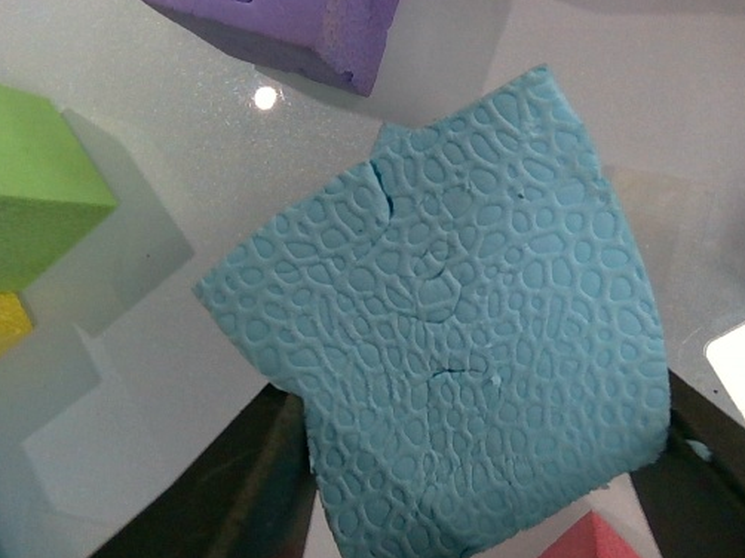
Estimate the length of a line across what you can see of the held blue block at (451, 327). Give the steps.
Real size ≈ 5.5 cm
Opposite edges: (364, 161), (550, 513)
Apparent size = sqrt((550 - 364)^2 + (513 - 161)^2) = 398 px
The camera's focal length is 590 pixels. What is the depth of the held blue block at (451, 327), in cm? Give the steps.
Depth = focal length * real size / apparent size = 590 * 5.5 / 398 = 8.2 cm
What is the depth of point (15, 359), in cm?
25.9
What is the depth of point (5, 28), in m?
0.266
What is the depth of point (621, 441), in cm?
8.0
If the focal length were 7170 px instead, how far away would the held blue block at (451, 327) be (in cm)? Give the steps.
Depth = focal length * real size / apparent size = 7170 * 5.5 / 398 = 99.1 cm
